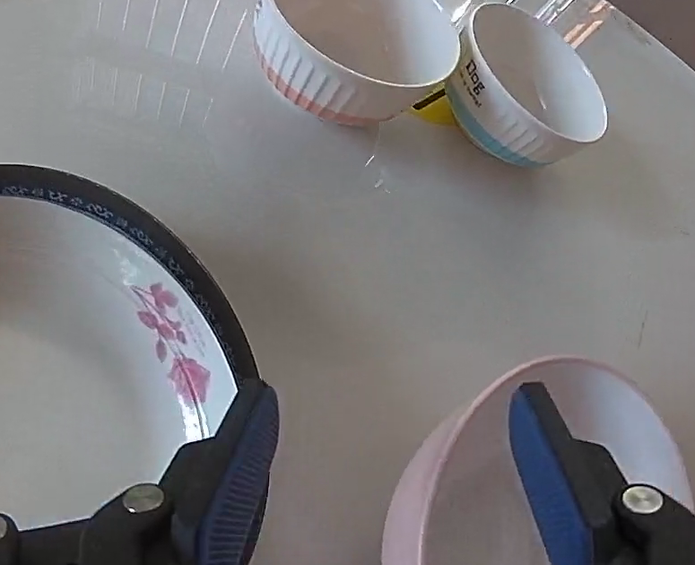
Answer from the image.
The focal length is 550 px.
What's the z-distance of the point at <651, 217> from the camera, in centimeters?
Roughly 41.6 centimeters
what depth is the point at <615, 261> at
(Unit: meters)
Roughly 0.368 meters
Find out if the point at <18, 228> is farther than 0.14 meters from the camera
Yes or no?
Yes
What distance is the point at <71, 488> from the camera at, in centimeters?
Roughly 17.2 centimeters
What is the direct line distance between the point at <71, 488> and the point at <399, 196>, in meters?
Roughly 0.221 meters
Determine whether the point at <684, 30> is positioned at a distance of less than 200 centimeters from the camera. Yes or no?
Yes
